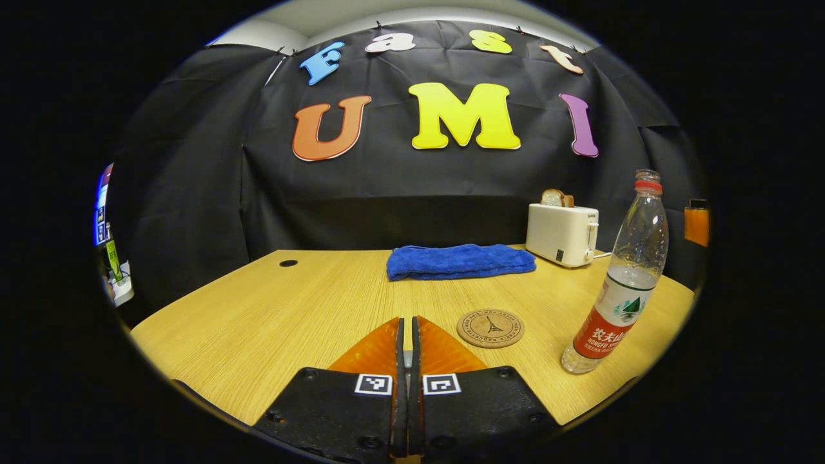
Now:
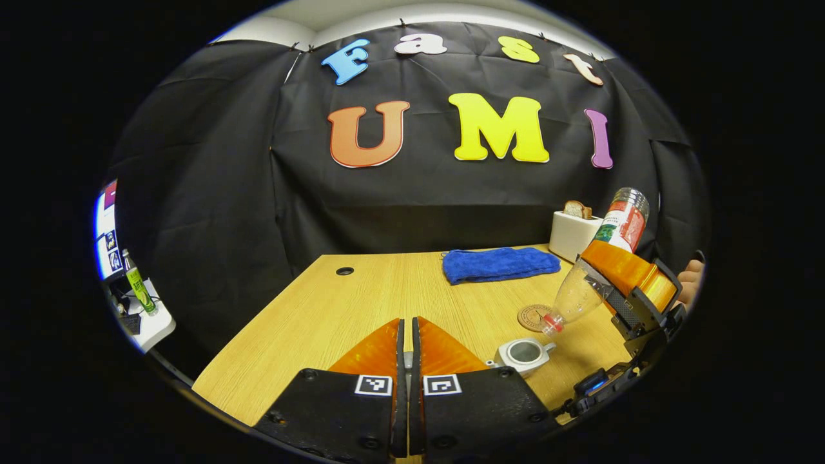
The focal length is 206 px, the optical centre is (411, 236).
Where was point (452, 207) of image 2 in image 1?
[408, 199]
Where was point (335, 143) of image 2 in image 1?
[297, 138]
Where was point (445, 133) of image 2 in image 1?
[403, 123]
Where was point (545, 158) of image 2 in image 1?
[516, 145]
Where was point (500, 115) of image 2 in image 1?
[463, 101]
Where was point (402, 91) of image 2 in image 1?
[366, 87]
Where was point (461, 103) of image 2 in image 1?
[421, 92]
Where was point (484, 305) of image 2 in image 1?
[417, 306]
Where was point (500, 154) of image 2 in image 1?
[462, 142]
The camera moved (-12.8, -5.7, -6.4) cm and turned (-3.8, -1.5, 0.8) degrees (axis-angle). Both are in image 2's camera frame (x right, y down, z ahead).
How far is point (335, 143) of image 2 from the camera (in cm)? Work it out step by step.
Match in image 1: (297, 138)
Lens distortion: too large to triangulate
Depth ≈ 64.0 cm
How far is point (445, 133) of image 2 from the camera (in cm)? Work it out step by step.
Match in image 1: (403, 123)
Lens distortion: too large to triangulate
Depth ≈ 60.0 cm
